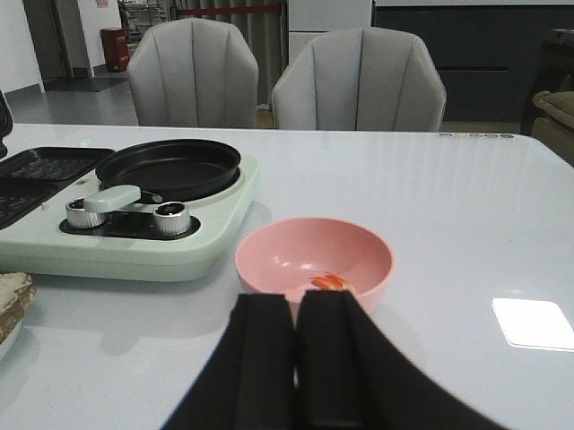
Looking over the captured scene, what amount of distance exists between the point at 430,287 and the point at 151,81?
59.03 inches

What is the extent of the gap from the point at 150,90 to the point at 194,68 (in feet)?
0.655

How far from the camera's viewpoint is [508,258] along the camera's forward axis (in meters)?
0.466

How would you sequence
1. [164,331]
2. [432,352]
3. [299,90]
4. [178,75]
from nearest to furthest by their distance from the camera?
1. [432,352]
2. [164,331]
3. [299,90]
4. [178,75]

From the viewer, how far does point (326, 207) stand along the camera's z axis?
1.915 feet

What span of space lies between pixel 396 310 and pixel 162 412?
0.209 metres

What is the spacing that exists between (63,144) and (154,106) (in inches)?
35.05

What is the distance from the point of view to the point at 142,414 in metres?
0.300

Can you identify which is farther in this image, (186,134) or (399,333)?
(186,134)

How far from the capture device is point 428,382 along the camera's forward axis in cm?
7.6

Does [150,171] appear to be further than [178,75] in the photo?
No

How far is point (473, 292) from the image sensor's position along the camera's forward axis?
16.32 inches

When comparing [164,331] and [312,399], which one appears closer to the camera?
[312,399]

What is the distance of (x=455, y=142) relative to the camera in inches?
31.94

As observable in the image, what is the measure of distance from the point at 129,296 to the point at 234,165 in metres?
0.186

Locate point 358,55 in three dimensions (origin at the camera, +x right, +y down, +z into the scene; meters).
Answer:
(0.215, -0.435, 1.295)

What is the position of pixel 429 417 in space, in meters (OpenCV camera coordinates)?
(0.022, 0.032, 0.067)

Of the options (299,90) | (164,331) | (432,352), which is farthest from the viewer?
(299,90)

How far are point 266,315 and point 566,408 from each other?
0.980 feet

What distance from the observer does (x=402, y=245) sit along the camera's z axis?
0.492 m

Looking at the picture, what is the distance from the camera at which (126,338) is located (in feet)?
1.201

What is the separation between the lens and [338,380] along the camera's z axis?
0.082 m

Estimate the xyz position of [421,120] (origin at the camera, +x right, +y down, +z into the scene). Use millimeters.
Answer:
(367, -226, 1185)
